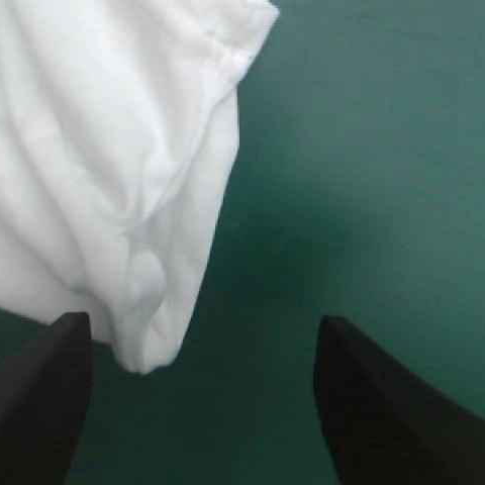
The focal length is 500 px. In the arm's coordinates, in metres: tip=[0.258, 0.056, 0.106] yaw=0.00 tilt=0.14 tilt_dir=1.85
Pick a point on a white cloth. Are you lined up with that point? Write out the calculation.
White cloth: at (56, 135)
Going straight down, the gripper lands at: (206, 301)
Offset right in the picture ≈ -0.043 m
Offset up in the picture ≈ 0.049 m
Picture right, in the arm's axes = (cos(yaw), sin(yaw)) = (cos(0.00), sin(0.00)) = (1.000, 0.000)
Picture up, in the arm's axes = (-sin(yaw), cos(yaw)) = (0.000, 1.000)
Move = offset right × picture right + offset up × picture up = -0.043 × (1.000, 0.000) + 0.049 × (0.000, 1.000) = (-0.043, 0.049) m
Goal = tip + move = (0.258, 0.056) + (-0.043, 0.049) = (0.215, 0.105) m
Length of the move = √((-0.043)² + 0.049²) = 0.065 m
Lined up (within 0.02 m)? 0.065 ≥ 0.02, so no
